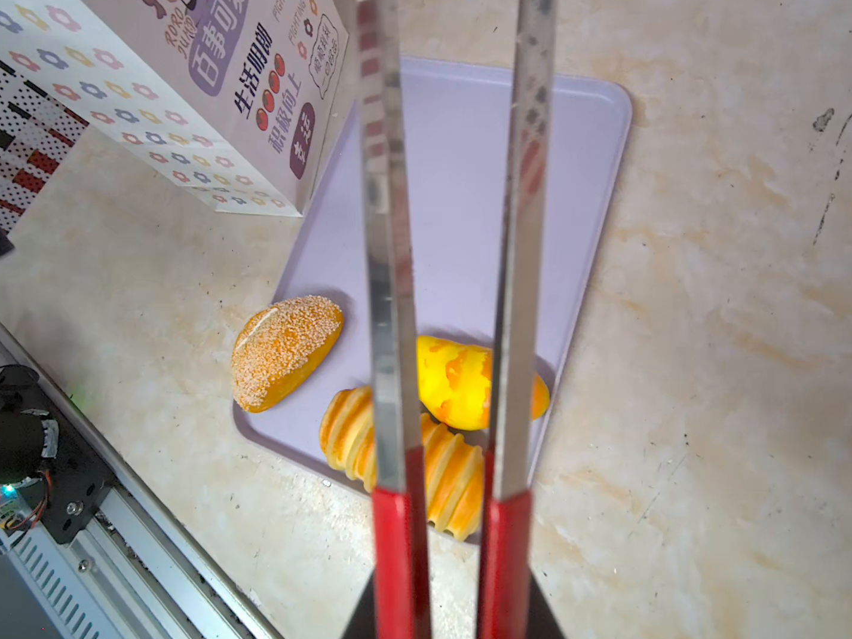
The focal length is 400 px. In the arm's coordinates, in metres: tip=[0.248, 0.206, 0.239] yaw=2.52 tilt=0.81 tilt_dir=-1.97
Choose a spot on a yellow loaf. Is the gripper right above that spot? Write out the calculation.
Yellow loaf: at (456, 466)
Going straight down, the gripper lands at: (511, 496)
Offset right in the image ≈ -0.033 m
Offset up in the image ≈ 0.021 m
Image right, in the arm's axes = (cos(yaw), sin(yaw)) = (cos(2.52), sin(2.52)) = (-0.813, 0.582)
Image up, in the arm's axes = (-sin(yaw), cos(yaw)) = (-0.582, -0.813)
Move = offset right × image right + offset up × image up = -0.033 × (-0.813, 0.582) + 0.021 × (-0.582, -0.813) = (0.015, -0.036) m
New position = tip + move = (0.248, 0.206) + (0.015, -0.036) = (0.263, 0.170) m
Distance to move = √(0.015² + (-0.036)²) = 0.039 m
Lined up (within 0.02 m)? 0.039 ≥ 0.02, so no
